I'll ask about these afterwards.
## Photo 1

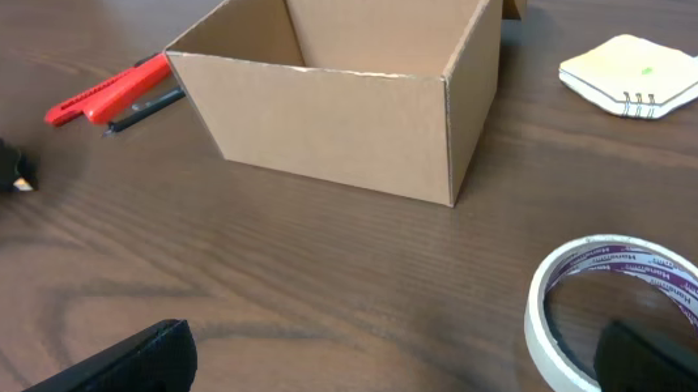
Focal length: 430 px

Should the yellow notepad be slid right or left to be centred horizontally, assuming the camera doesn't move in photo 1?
left
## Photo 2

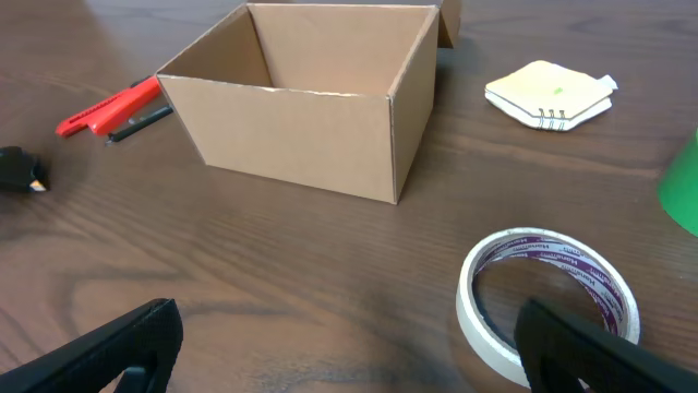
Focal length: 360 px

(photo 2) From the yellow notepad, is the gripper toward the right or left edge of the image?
left
